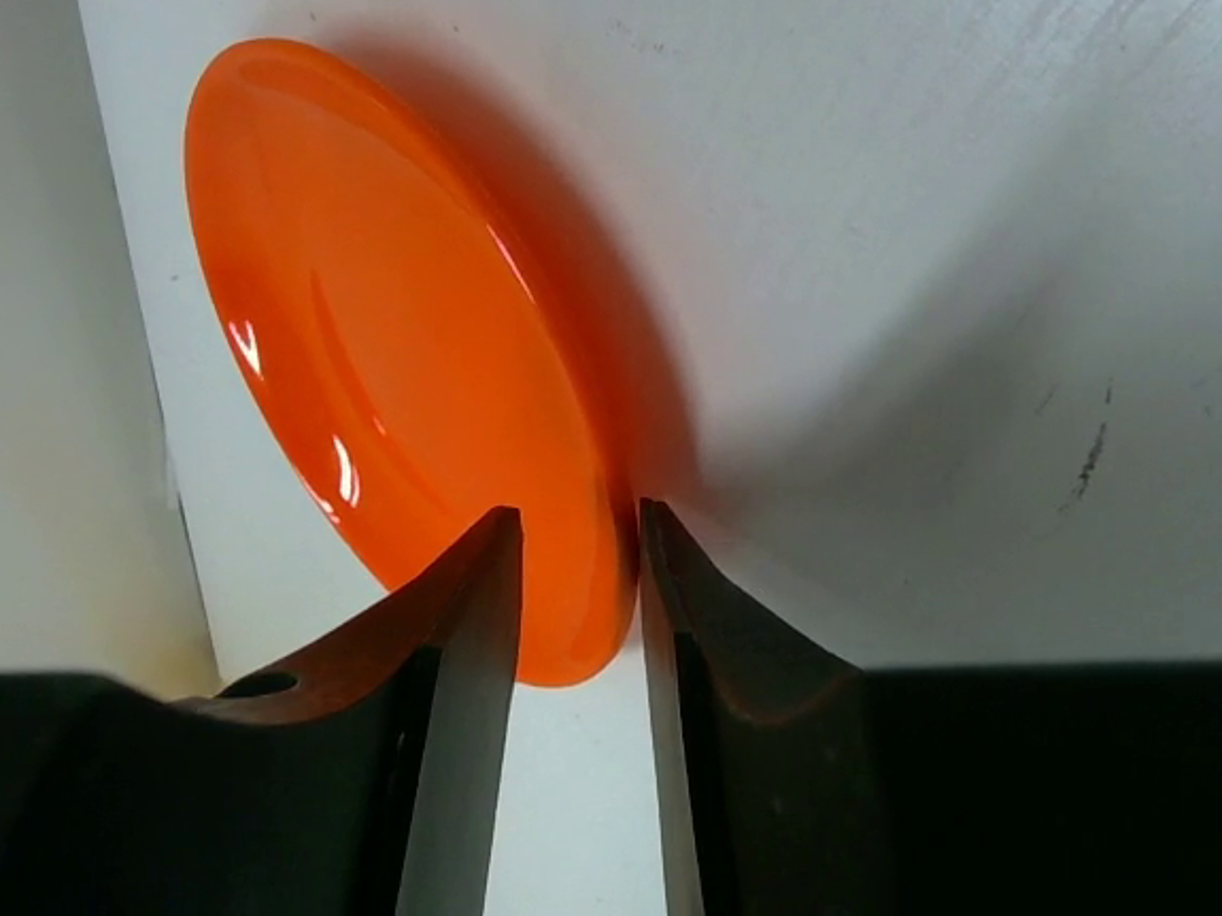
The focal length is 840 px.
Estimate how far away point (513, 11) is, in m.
0.133
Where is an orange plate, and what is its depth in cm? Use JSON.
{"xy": [415, 375], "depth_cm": 19.5}
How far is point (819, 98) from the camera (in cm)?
10.5
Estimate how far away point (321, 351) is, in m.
0.221
